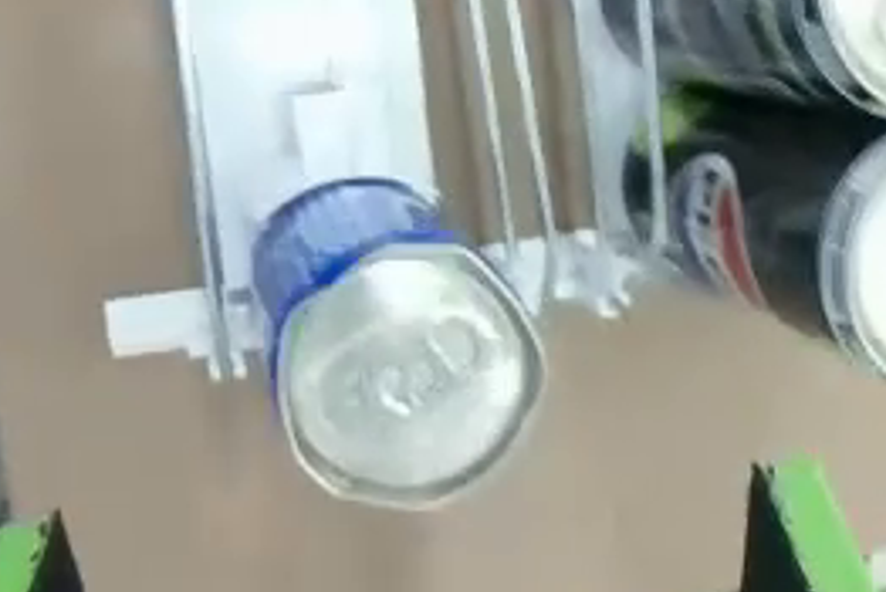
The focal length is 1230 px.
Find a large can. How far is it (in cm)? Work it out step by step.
Position in the image: (407, 367)
Endpoints: (272, 371), (525, 308)
Span in the image = √((525 − 272)² + (371 − 308)²) = 261 px
Real span ≈ 4.8 cm
Distance from the camera = focal length × real span / span in the image = 1230 × 4.8 / 261 = 22.6 cm
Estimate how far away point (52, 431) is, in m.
0.366
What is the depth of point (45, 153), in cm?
35.5
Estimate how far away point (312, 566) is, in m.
0.382
